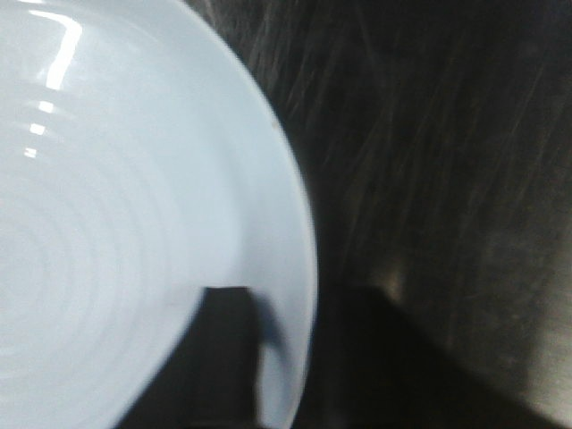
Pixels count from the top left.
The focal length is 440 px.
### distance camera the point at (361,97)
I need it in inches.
5.4 inches

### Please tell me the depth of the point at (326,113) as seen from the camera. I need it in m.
0.139 metres

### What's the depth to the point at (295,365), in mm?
112 millimetres

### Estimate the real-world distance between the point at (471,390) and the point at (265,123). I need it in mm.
73 millimetres

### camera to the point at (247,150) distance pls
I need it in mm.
114 millimetres

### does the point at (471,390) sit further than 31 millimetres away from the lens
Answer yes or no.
yes

